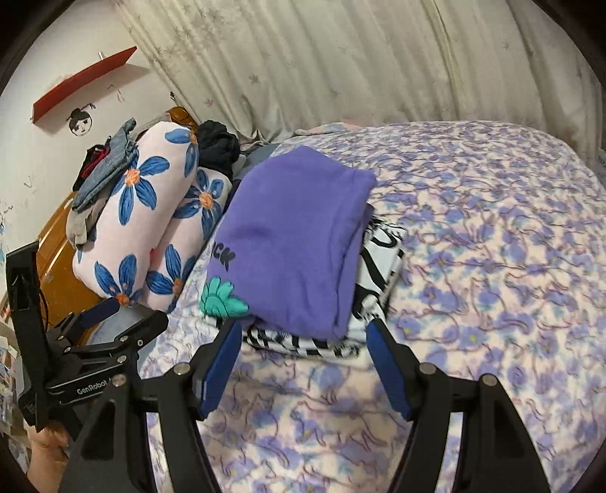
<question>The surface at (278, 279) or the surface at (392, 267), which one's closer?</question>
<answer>the surface at (278, 279)</answer>
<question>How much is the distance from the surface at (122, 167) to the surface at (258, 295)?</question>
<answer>64.0 cm</answer>
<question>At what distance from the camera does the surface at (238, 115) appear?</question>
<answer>103.0 cm</answer>
